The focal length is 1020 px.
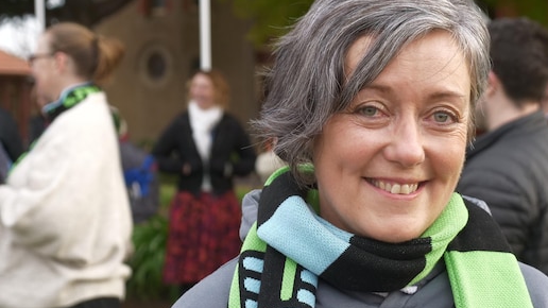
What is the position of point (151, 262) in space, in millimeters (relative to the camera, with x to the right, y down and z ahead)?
(-1231, 1094, 10326)

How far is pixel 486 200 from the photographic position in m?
3.52

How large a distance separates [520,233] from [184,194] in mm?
5434

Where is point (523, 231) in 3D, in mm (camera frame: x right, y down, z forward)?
(864, 267, 3508)

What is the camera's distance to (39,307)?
4276 millimetres

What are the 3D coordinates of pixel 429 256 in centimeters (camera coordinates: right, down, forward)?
(28, 19, 185)

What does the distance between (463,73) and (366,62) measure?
198 millimetres

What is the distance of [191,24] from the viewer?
32974 mm

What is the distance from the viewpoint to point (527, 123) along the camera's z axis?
12.1ft

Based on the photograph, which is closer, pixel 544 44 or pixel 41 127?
pixel 544 44

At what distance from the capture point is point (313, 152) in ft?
6.38

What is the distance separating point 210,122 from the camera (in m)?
8.53

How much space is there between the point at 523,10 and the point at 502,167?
14.9 ft

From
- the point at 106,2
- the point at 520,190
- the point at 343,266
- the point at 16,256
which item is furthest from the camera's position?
the point at 106,2

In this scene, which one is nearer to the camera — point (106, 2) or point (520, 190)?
point (520, 190)

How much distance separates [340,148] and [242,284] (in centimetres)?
30

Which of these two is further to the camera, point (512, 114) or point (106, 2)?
point (106, 2)

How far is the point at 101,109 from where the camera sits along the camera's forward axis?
449cm

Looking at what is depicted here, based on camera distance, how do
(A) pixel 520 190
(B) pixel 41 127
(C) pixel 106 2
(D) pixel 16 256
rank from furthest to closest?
(C) pixel 106 2 > (B) pixel 41 127 > (D) pixel 16 256 > (A) pixel 520 190

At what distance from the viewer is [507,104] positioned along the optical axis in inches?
147

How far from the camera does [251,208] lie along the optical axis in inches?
80.3

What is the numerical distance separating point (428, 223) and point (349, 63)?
337mm

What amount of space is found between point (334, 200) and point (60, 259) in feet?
8.60
